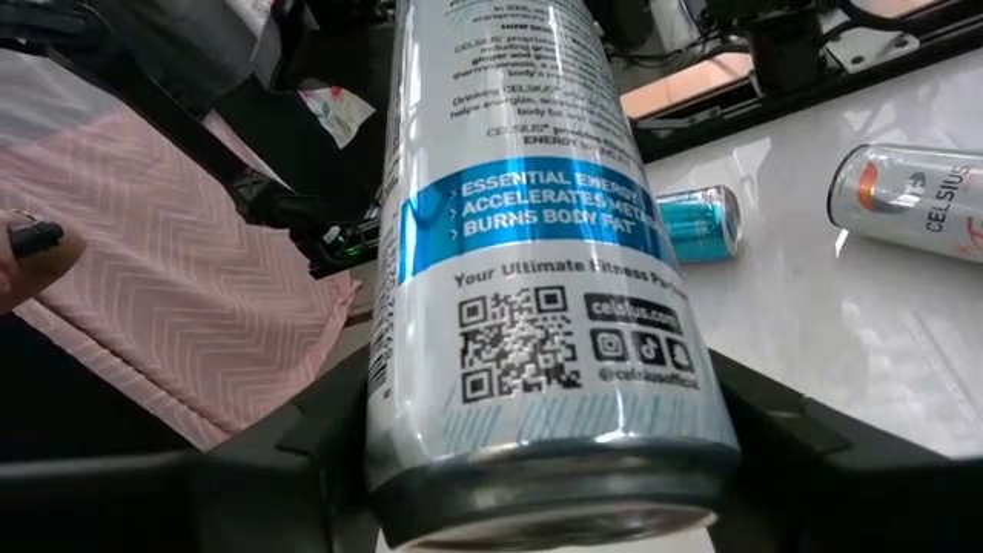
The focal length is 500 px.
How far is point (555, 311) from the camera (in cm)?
6.9
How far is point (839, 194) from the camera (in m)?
0.304
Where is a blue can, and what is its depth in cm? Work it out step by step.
Position in the image: (701, 212)
Opposite edges: (695, 191), (708, 262)
Size in the image = √((708 − 695)² + (262 − 191)²) = 72 px
True size ≈ 5.3 cm
Distance = focal length × true size ÷ size in the image = 500 × 5.3 ÷ 72 = 36.8 cm
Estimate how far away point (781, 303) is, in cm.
32.4
